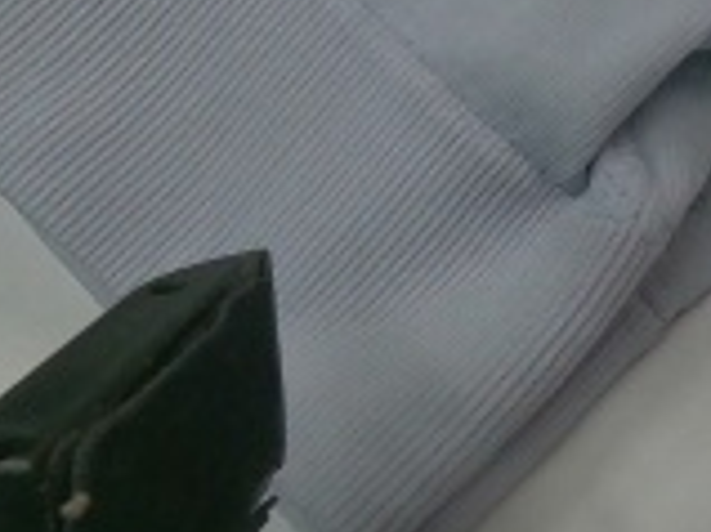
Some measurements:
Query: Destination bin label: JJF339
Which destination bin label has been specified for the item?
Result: The specified destination bin label is JJF339.
Query: Distance from camera to the ribbed hem @ <248, 163>: does it exceed 300 millimetres? Answer yes or no.
Result: No.
Query: how far away is point <570, 328> from the ribbed hem @ <248, 163>
(in mm) Number only.
Result: 55
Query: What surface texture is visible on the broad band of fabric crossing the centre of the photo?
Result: The band has a texture of fine, parallel diagonal ribs.
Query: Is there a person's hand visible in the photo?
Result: No, there is not.
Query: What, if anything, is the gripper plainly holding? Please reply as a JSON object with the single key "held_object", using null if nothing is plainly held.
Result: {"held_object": null}
